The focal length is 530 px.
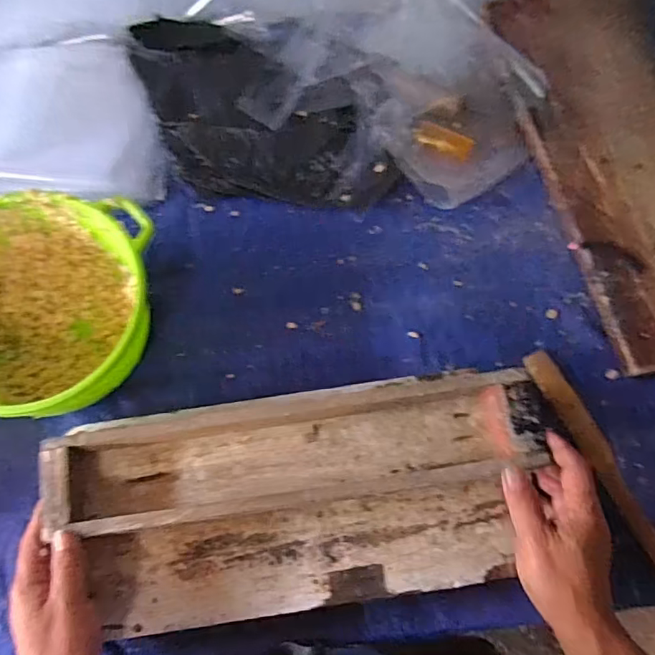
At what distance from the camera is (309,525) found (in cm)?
45.4

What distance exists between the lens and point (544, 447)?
0.454 meters

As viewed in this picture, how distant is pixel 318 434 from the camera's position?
490 mm

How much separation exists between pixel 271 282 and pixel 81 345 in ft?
0.679

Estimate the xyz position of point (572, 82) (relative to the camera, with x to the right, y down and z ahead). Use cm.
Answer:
(27.5, -27.2, 66.2)

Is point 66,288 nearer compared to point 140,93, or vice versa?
point 66,288

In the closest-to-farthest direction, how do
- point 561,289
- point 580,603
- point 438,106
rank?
point 580,603 → point 561,289 → point 438,106

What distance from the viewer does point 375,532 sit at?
45.4 centimetres

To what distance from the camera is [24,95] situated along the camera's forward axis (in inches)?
24.80

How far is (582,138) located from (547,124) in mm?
40

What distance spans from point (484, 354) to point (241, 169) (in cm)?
33.4

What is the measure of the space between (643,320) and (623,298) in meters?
0.029

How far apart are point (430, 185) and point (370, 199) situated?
0.068 meters

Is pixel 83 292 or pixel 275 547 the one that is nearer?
pixel 275 547

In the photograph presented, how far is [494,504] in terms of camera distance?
47.0 centimetres

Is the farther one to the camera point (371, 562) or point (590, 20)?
point (590, 20)

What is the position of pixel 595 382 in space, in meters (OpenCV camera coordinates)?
(0.266, 0.058, 0.551)

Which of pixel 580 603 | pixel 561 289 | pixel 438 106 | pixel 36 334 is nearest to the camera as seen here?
pixel 580 603

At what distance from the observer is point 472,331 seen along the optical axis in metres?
0.561

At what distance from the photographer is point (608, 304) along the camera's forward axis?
55.7 centimetres

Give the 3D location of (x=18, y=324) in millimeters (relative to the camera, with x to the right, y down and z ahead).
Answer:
(-311, -2, 520)

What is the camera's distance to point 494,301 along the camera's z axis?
1.879 feet

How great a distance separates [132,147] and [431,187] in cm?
33.4
